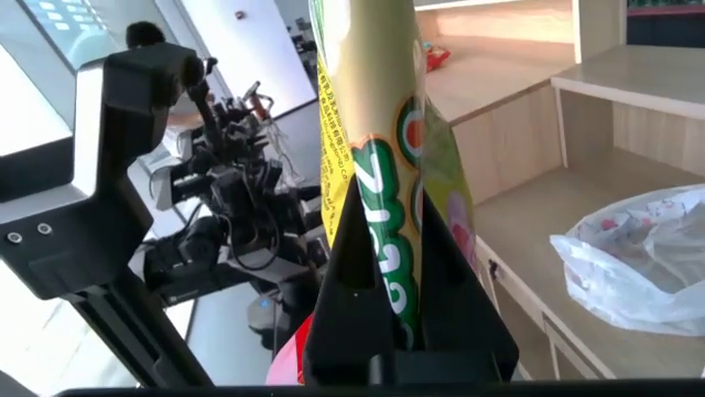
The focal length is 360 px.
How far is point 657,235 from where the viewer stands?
2.152 ft

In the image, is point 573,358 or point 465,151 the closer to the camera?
point 573,358

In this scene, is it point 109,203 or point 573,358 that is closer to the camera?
point 109,203

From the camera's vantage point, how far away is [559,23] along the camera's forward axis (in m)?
1.068

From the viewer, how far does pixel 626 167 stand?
2.877ft

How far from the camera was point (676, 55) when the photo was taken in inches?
28.67

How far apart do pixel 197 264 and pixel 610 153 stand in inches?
40.38

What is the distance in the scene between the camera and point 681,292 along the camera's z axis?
513 mm

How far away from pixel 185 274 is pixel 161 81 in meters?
0.521

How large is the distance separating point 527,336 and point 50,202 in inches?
51.22

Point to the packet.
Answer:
(379,143)

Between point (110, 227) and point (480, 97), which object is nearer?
point (110, 227)

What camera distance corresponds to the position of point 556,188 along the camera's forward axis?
91.8 centimetres

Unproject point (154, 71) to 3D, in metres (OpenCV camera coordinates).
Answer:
(-0.101, -0.065, 0.185)

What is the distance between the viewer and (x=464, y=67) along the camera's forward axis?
121.5cm

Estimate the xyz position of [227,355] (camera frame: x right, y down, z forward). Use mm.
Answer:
(-609, 784, 1773)

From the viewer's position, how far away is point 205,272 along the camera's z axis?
0.633m

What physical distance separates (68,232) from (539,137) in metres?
0.976
